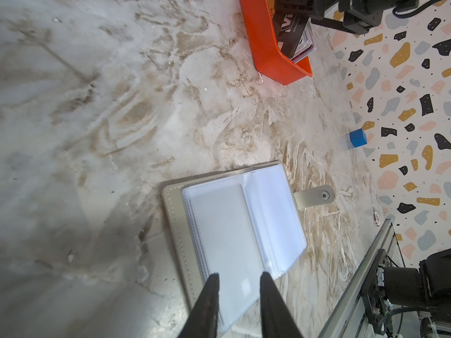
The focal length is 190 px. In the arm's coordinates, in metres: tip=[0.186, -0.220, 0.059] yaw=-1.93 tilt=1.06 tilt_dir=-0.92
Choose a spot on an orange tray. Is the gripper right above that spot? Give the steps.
Orange tray: pixel (273, 65)
Spot straight below the gripper: (186, 279)
Error right in the image ~ 0.089 m
Error up in the image ~ 0.231 m
Image right, in the arm's axes = (cos(yaw), sin(yaw)) = (cos(-1.93), sin(-1.93)) = (-0.352, -0.936)
Image up, in the arm's axes = (-sin(yaw), cos(yaw)) = (0.936, -0.352)
Move = error right * image right + error up * image up = 0.089 * (-0.352, -0.936) + 0.231 * (0.936, -0.352) = (0.185, -0.165) m
Target = tip + move = (0.186, -0.220) + (0.185, -0.165) = (0.371, -0.385) m
Length of the move = sqrt(0.185**2 + (-0.165)**2) = 0.248 m
Lined up (within 0.02 m)? 0.248 >= 0.02, so no
